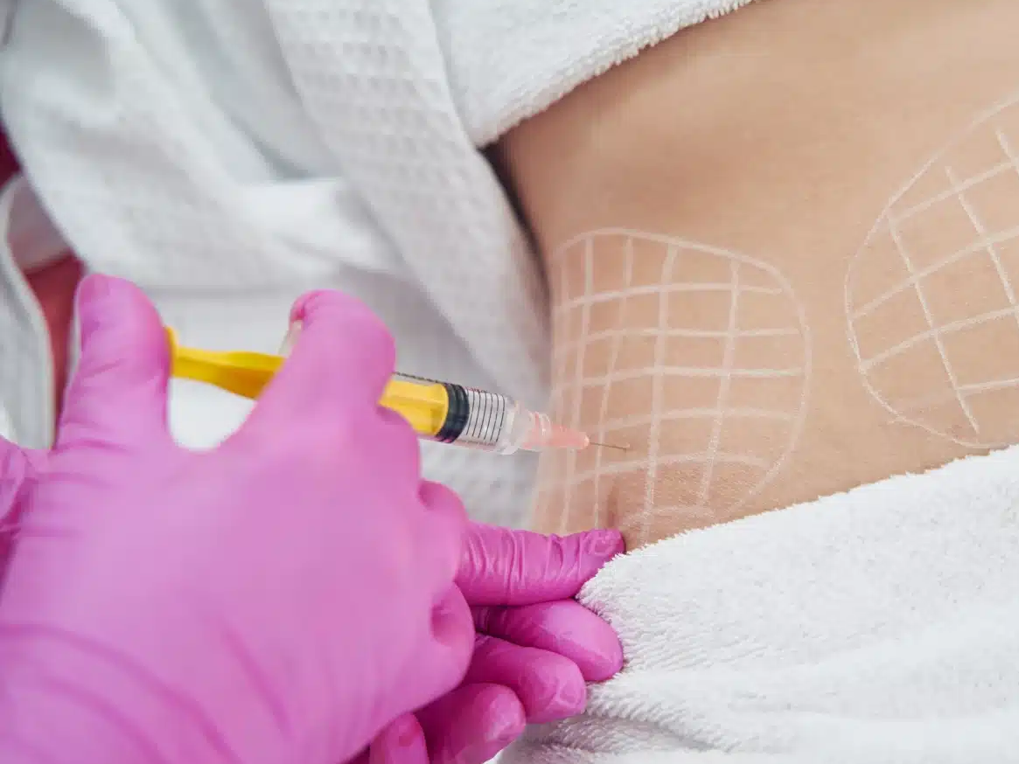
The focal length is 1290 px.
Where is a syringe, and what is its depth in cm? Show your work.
Location: (408, 400)
Edges: (176, 357), (624, 447)
Apparent span = √((624 - 176)² + (447 - 357)²) = 457 px
Actual span ≈ 10.0 cm
Distance = focal length · actual span / apparent span = 1290 · 10.0 / 457 = 28.2 cm
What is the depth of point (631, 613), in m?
0.29
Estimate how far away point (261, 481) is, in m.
0.23
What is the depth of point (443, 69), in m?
0.34
